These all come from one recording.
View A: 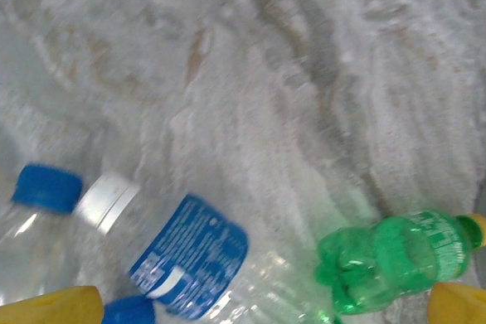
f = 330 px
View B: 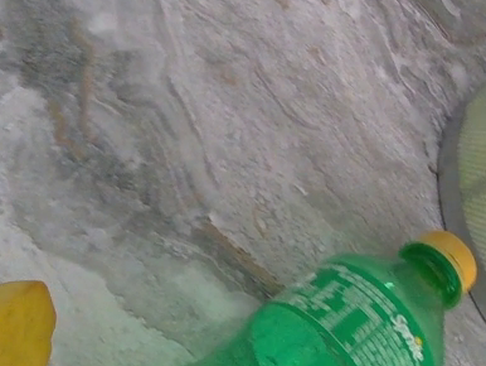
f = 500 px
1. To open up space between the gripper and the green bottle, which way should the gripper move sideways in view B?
left
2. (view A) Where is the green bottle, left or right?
right
